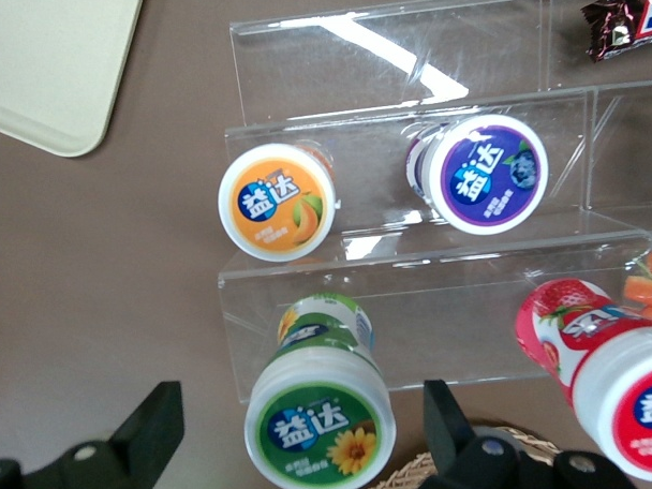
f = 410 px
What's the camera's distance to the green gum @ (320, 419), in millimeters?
Depth: 147 millimeters.
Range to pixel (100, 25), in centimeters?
Looks like 33.3 centimeters.
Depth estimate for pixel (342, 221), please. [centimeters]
Around 36.2 centimeters.
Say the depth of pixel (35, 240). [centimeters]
The depth is 37.8 centimeters.
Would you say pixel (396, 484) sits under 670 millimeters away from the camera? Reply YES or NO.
YES
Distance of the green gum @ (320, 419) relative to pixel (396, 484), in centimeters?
My estimate is 30.6 centimeters.
